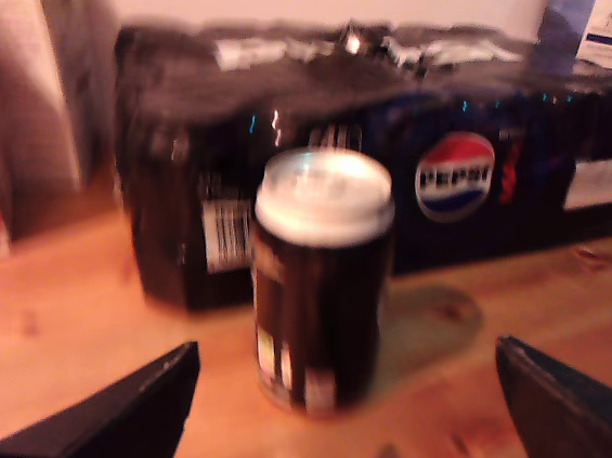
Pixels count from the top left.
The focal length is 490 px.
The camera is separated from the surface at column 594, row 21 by 51.7 cm.
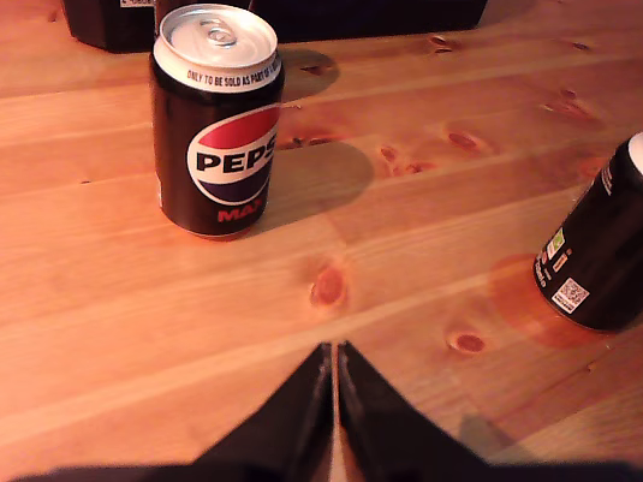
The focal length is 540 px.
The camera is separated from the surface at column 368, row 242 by 32.9 cm.
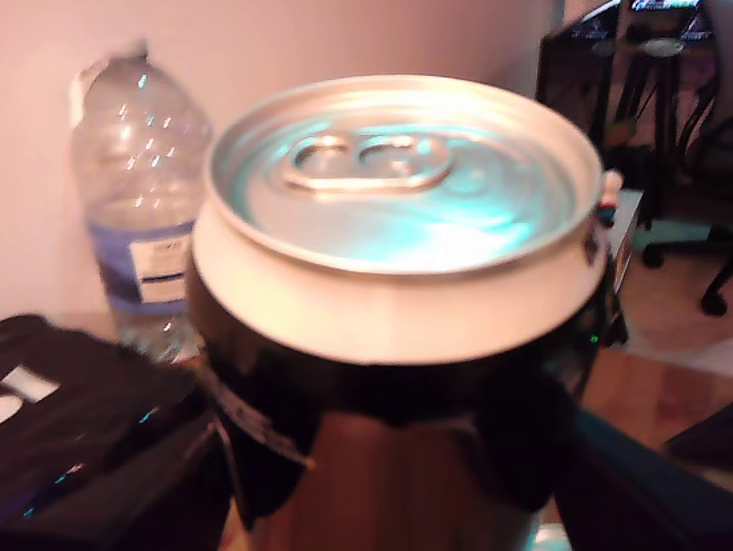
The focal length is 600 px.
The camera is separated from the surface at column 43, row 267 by 63.2 cm.
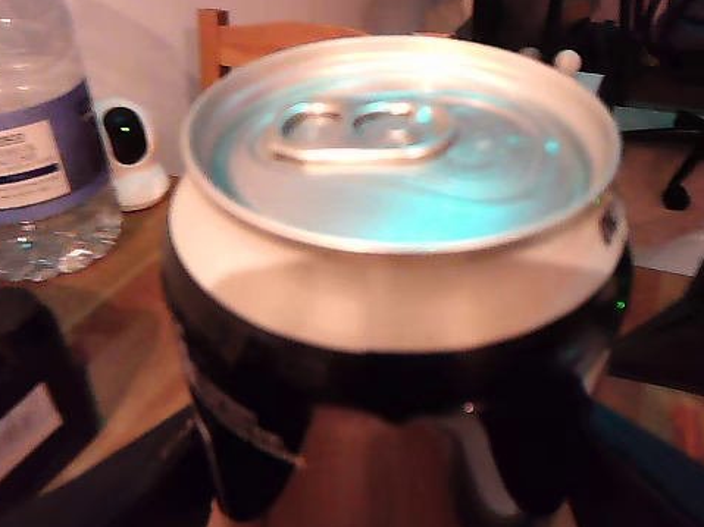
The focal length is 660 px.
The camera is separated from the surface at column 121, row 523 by 9.0 cm.
